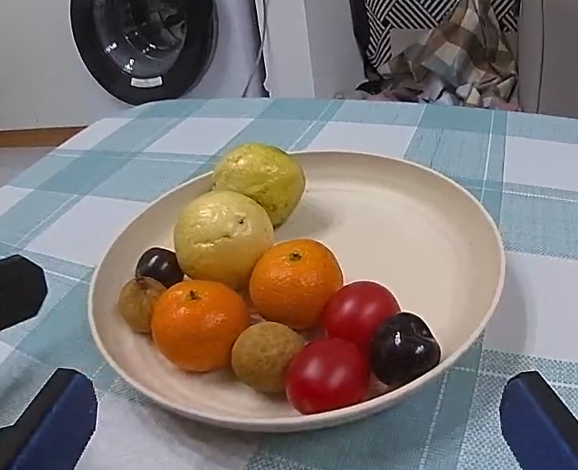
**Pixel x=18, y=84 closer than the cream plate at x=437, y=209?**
No

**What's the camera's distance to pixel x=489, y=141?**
35.5 centimeters.

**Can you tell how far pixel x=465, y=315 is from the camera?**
Estimated at 19.9 centimeters.

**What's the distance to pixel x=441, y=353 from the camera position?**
The depth is 18.2 centimeters.

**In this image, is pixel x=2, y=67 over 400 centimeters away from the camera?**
No

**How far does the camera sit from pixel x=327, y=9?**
The depth is 122.1 centimeters.

